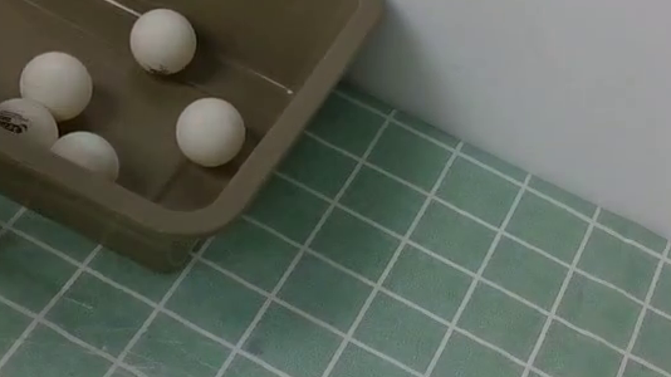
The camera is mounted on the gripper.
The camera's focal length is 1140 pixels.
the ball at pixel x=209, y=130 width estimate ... 3.8 centimetres
